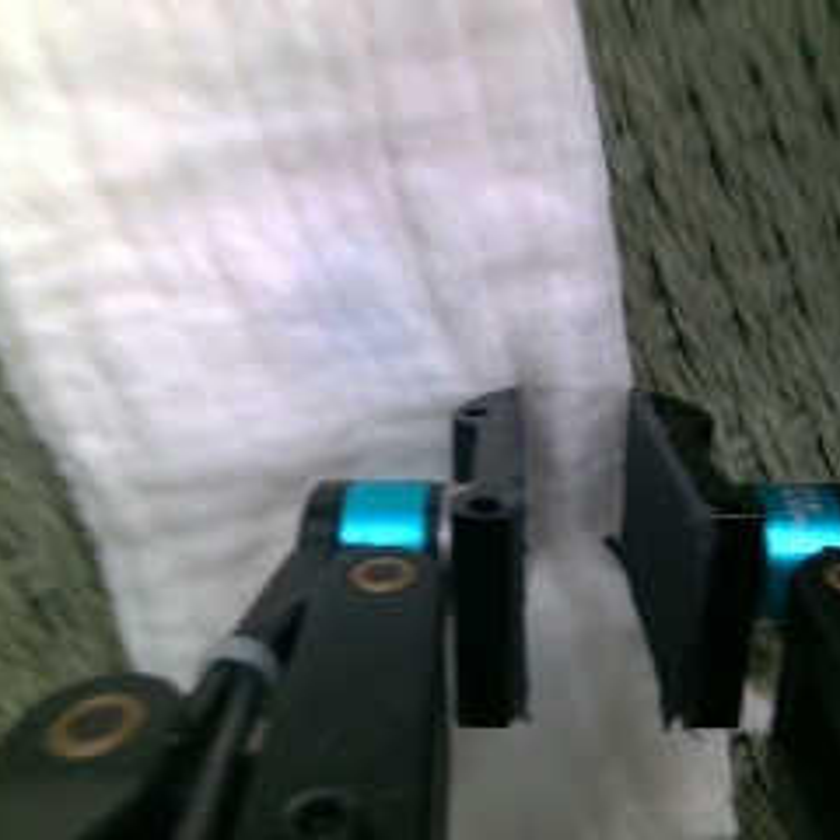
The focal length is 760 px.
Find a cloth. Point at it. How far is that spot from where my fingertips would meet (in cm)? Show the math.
Where the fingertips would meet: at (565, 470), depth ~ 11.4 cm
Cloth: at (285, 264), depth ~ 11.1 cm
Forward = object depth - fingertip depth = 11.1 - 11.4 = -0.3 cm
Right of the fingertips ~ -4.1 cm
Down from the fingertips ~ -3.0 cm
Total distance = sqrt(forward**2 + right**2 + down**2) = sqrt((-0.3)**2 + (-4.1)**2 + (-3.0)**2) = 5.1 cm
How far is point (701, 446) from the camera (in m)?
0.093
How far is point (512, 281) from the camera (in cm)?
11.6
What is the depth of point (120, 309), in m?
0.108
